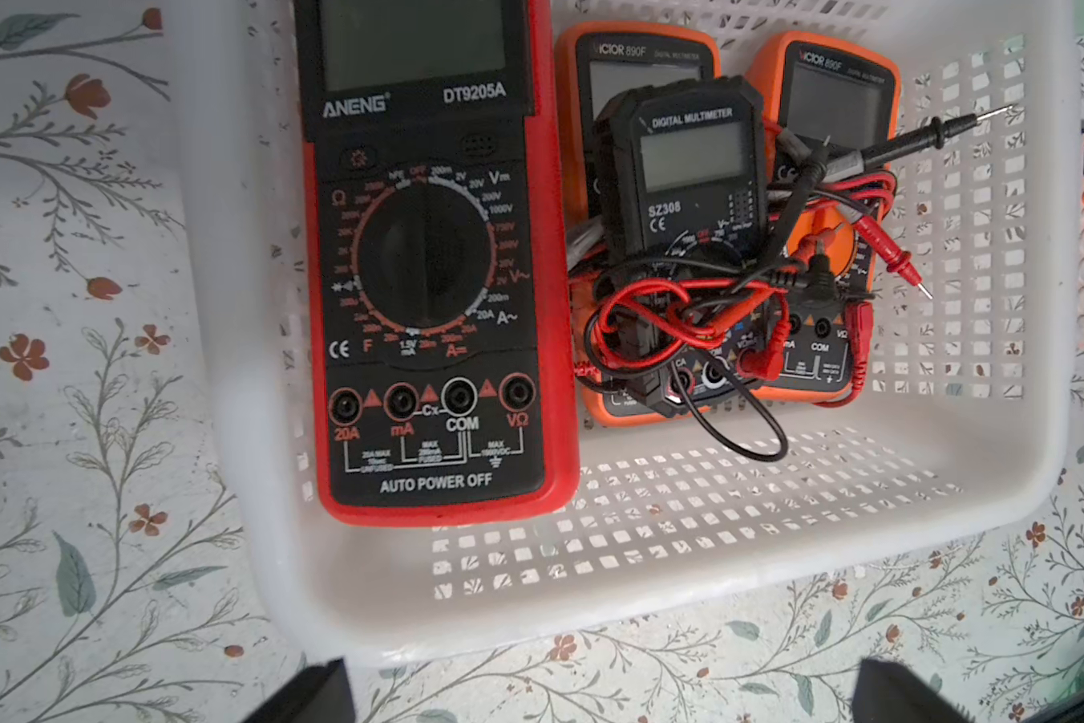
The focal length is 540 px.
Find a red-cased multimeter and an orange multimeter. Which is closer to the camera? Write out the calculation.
Red-cased multimeter: pixel (443, 374), depth ≈ 17.2 cm
Orange multimeter: pixel (614, 56), depth ≈ 24.0 cm
Comparison: 17.2 < 24.0
Answer: red-cased multimeter
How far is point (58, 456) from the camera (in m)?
0.231
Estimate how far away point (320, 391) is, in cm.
17.4
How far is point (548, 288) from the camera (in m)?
0.173
